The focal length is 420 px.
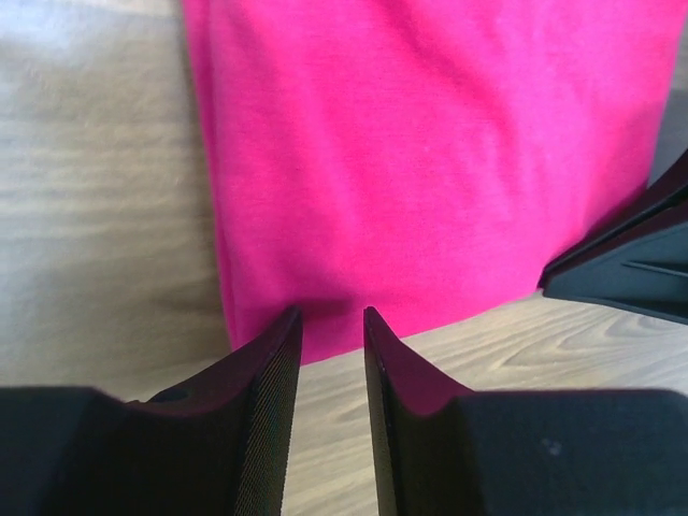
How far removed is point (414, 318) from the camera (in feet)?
0.588

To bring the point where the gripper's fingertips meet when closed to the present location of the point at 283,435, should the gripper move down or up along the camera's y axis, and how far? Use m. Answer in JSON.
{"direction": "down", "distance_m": 0.027}

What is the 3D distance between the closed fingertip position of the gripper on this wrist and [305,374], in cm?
3.4

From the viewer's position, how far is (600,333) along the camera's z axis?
26.4cm

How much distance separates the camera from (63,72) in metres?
0.102

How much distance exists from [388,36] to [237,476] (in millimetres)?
129

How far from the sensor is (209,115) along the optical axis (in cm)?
11.7

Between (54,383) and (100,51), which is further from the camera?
(54,383)

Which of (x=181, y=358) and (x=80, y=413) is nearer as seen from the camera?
(x=80, y=413)

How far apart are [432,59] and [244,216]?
8.2 centimetres

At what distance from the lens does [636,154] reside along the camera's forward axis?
0.213m

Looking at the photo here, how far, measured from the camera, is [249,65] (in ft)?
0.379

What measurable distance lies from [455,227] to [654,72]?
13.0 cm

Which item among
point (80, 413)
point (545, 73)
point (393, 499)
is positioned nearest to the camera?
point (80, 413)

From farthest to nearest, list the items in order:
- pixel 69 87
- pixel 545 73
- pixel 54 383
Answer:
pixel 545 73 → pixel 54 383 → pixel 69 87

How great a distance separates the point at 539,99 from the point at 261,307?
138mm

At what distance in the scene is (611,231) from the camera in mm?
200

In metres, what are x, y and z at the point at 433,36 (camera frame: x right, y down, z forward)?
(0.028, -0.075, 0.137)

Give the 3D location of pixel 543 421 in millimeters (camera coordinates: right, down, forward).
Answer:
(15, 12, 32)

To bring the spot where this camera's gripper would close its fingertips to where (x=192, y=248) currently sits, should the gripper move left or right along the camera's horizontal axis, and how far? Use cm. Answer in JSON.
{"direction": "left", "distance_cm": 4.2}

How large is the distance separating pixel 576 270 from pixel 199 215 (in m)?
0.170

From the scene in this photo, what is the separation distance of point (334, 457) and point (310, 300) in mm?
84

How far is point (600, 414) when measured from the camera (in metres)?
0.033

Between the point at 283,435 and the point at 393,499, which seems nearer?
the point at 393,499

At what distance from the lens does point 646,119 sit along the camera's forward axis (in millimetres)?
208

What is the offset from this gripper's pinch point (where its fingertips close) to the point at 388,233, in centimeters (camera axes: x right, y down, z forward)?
(2.1, -2.8, 0.8)

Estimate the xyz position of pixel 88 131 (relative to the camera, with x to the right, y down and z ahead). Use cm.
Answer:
(-6.7, -3.4, 10.8)
